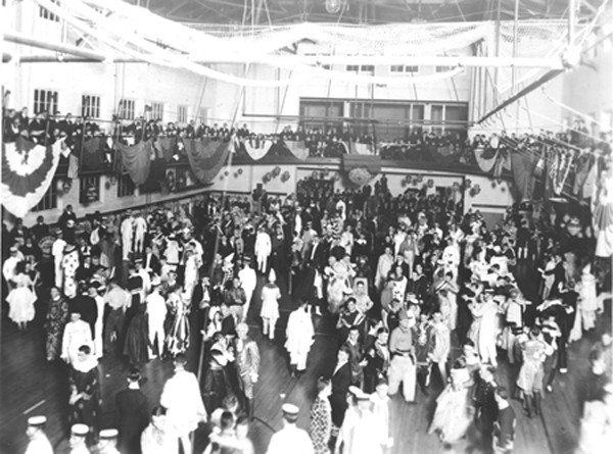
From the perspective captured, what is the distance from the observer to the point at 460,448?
841cm

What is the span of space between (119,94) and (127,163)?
5628 mm

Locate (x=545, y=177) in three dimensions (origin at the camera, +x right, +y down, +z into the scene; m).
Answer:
(7.60, -1.59, 20.95)

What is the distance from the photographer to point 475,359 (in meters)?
8.70

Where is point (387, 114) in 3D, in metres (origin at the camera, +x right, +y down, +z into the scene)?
(4.04, -5.60, 32.75)

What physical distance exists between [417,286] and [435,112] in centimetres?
2115

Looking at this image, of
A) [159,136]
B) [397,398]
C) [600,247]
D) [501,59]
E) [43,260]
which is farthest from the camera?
[159,136]

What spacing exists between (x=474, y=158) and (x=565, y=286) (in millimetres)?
14249

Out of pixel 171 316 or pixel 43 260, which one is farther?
pixel 43 260

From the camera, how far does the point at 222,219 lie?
18.5 metres

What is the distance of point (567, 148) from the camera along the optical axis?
18.2 m

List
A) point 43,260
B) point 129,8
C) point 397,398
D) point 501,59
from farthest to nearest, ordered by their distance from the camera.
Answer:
point 43,260 > point 397,398 > point 501,59 > point 129,8

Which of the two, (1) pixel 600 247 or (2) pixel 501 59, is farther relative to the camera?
(1) pixel 600 247

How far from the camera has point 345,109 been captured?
1300 inches

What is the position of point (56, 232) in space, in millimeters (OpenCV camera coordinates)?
(-5472, 112, 14406)

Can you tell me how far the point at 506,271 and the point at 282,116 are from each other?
19.2 m

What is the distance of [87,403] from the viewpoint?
8016 millimetres

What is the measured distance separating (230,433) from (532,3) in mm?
18869

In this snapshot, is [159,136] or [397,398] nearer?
[397,398]

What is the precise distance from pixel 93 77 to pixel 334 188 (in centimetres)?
1184

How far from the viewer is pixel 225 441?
6402 mm

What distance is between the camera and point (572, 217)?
1683cm

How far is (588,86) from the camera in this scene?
874 inches
